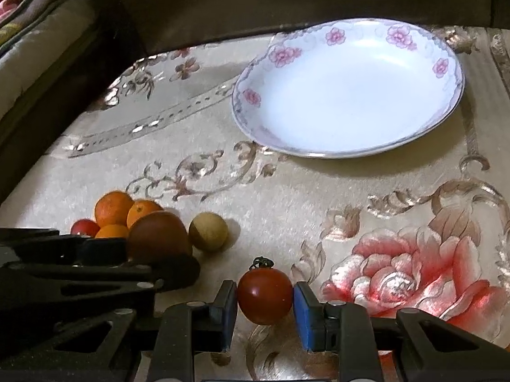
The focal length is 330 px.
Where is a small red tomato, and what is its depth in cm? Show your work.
Position in the image: (265, 294)
Edge pixels: (244, 275), (286, 314)
Apparent size = sqrt((286 - 244)**2 + (314 - 275)**2) = 57 px
Real size ~ 2.5 cm
Depth = focal length * real size / apparent size = 330 * 2.5 / 57 = 14.5 cm
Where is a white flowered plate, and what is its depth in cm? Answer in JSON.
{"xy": [352, 87], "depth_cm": 26.0}
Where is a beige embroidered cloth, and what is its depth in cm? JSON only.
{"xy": [497, 218], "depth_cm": 16.3}
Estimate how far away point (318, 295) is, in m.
0.179
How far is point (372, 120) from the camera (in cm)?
23.1
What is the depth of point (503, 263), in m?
0.148
